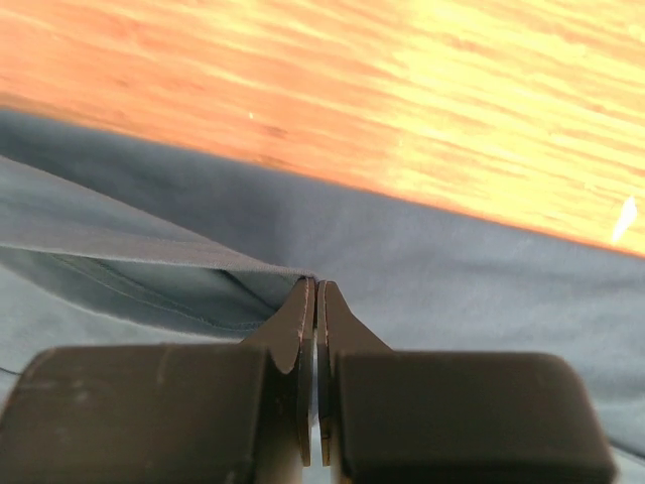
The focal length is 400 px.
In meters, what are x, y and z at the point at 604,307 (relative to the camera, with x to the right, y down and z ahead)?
(0.186, 0.043, 0.259)

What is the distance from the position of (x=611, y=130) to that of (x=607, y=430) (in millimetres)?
205

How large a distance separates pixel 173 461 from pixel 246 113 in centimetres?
20.9

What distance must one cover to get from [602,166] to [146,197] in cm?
27.3

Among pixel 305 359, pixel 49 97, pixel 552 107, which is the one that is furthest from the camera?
pixel 552 107

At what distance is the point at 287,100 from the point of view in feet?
0.711

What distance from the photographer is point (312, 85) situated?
0.216 m

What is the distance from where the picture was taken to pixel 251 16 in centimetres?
20.7

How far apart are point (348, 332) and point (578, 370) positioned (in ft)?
0.815

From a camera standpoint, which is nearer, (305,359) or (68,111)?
(305,359)

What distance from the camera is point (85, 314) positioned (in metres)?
0.210

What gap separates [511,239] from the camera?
0.245 m

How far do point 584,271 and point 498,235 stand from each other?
0.066 metres

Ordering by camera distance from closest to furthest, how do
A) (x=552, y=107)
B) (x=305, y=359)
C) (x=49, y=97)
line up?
1. (x=305, y=359)
2. (x=49, y=97)
3. (x=552, y=107)

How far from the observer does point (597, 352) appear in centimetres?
26.4

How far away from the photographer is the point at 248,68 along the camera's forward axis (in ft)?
0.694

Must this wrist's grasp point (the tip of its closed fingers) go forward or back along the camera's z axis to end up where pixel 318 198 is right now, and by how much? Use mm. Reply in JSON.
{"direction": "forward", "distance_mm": 78}

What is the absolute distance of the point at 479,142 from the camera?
0.759ft

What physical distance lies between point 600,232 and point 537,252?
4.4 centimetres

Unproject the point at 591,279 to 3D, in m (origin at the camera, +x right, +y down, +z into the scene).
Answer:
(0.175, 0.025, 0.256)

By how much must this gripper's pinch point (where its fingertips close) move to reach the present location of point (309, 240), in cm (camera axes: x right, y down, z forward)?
(-0.5, -1.9, 8.1)

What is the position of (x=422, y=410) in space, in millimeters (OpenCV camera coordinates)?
(8, 14, 32)

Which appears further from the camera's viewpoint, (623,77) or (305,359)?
(623,77)

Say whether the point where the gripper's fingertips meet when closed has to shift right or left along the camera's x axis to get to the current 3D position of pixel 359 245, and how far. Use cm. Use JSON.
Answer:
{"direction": "right", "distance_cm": 2.4}

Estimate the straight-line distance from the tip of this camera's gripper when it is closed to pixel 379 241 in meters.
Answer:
0.095

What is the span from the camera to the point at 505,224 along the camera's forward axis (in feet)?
0.798

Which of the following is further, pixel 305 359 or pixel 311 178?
pixel 311 178
